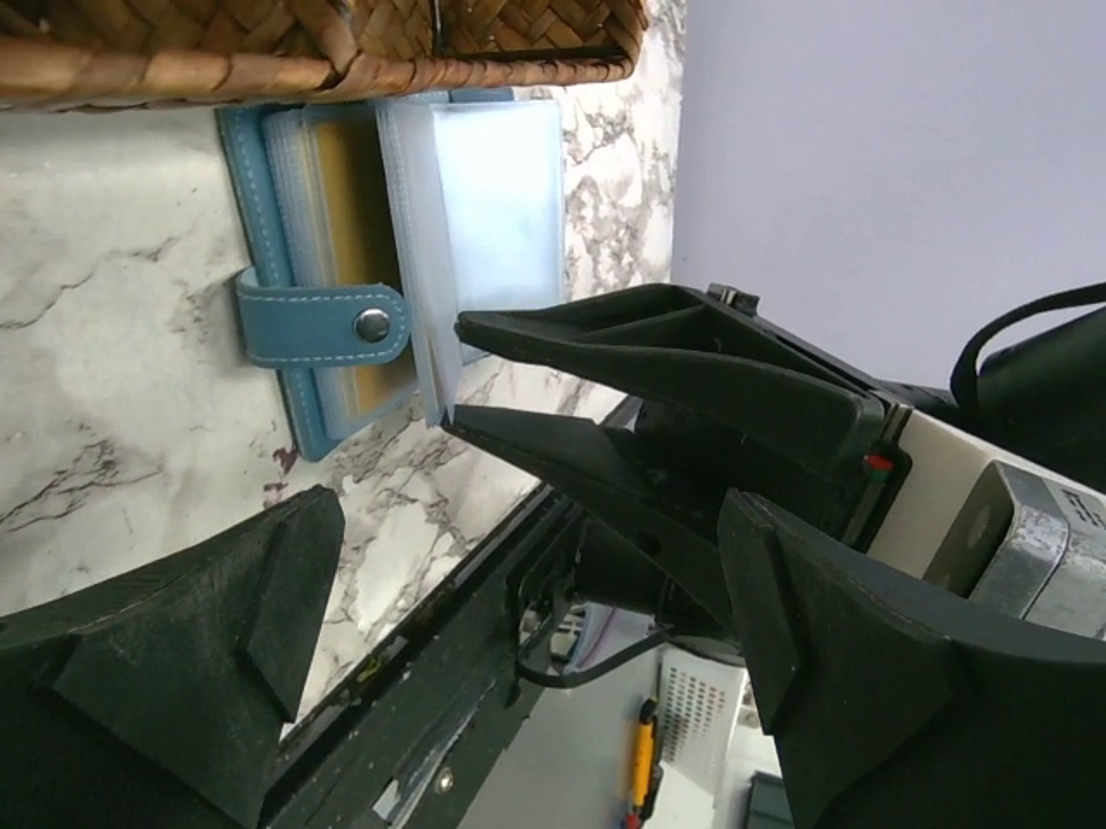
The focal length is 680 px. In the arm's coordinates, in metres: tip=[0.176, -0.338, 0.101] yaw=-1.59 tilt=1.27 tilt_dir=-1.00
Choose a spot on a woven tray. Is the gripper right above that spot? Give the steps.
Woven tray: pixel (71, 52)
Where the gripper would land: (216, 457)
Offset right in the image: about -0.073 m
Offset up in the image: about 0.079 m
Image right, in the arm's axes = (cos(yaw), sin(yaw)) = (cos(-1.59), sin(-1.59)) = (-0.019, -1.000)
Image up, in the arm's axes = (-sin(yaw), cos(yaw)) = (1.000, -0.019)
Move = offset right * image right + offset up * image up = -0.073 * (-0.019, -1.000) + 0.079 * (1.000, -0.019) = (0.080, 0.071) m
Target = tip + move = (0.176, -0.338) + (0.080, 0.071) = (0.256, -0.267) m
Length of the move = sqrt(0.080^2 + 0.071^2) = 0.107 m
Lined up (within 0.02 m)? 0.107 >= 0.02, so no
